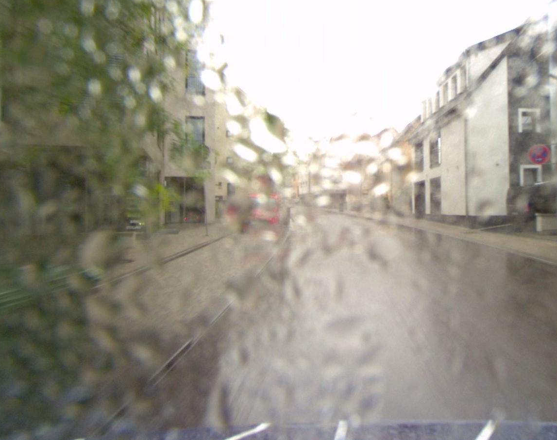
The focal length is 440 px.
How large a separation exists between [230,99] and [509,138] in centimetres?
3466

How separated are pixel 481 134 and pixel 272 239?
10.9m

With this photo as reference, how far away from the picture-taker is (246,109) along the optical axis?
160 feet

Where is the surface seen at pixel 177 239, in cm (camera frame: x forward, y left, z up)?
(1670, 346, -66)

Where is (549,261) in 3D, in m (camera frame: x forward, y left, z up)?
(10.07, -6.72, -1.04)

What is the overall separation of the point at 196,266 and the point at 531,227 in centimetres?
1444

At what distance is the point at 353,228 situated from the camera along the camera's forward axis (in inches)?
883

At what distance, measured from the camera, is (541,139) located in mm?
19071

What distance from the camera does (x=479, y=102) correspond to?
63.2ft

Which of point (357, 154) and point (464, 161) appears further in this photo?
point (357, 154)

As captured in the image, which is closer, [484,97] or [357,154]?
[484,97]

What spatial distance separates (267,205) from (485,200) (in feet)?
34.1

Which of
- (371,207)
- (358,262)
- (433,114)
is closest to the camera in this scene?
(358,262)

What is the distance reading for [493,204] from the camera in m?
19.4

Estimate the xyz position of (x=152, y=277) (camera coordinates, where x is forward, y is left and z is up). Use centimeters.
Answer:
(990, 253, -119)

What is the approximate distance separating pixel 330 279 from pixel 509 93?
1580cm

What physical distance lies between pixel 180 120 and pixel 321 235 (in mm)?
10163

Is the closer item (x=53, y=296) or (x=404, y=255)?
(x=53, y=296)

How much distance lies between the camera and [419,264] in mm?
10358

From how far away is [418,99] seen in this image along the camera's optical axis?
2970 cm

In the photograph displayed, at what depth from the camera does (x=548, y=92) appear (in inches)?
746

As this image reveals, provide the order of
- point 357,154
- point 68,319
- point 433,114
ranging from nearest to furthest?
point 68,319 < point 433,114 < point 357,154

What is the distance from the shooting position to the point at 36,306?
9.73 feet
